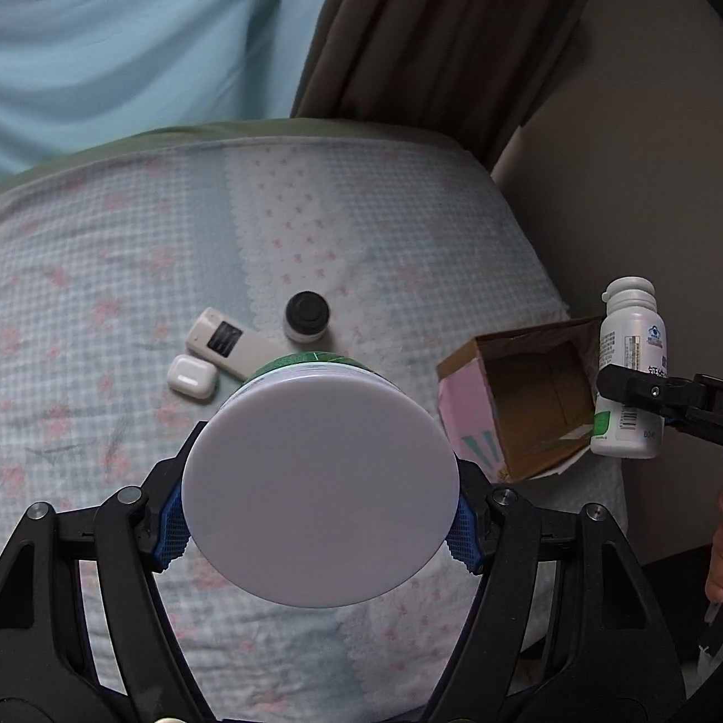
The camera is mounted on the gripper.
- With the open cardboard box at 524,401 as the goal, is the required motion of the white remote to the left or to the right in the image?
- right
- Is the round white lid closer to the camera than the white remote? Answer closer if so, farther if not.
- closer
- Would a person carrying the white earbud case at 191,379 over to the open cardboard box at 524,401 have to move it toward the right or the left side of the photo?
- right
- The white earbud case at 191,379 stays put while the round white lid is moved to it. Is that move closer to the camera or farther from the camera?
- farther
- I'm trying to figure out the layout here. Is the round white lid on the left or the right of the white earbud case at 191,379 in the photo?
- right
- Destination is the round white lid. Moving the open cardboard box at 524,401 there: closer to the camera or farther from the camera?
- closer
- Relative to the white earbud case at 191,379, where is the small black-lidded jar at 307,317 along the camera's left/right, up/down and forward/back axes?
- right by 12.4 cm / up by 6.7 cm / forward by 2.6 cm
